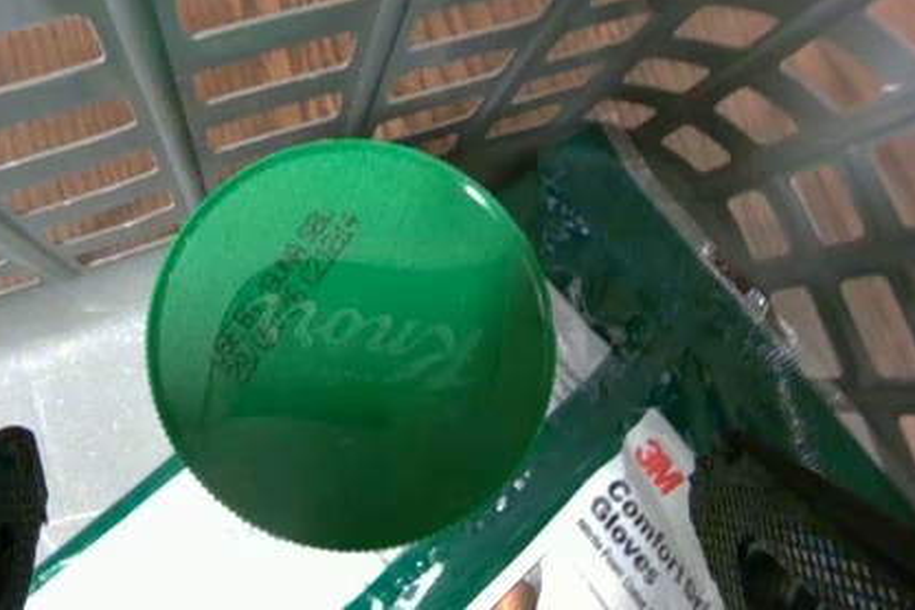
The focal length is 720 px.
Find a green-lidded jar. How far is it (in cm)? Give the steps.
Pixel: (354, 343)
Edges: (351, 141), (351, 549)
Apparent size = 549 − 141 = 408 px
True size ≈ 6.5 cm
Depth = focal length × true size / apparent size = 720 × 6.5 / 408 = 11.5 cm
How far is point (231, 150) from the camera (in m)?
0.14
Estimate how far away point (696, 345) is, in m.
0.20
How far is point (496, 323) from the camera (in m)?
0.12
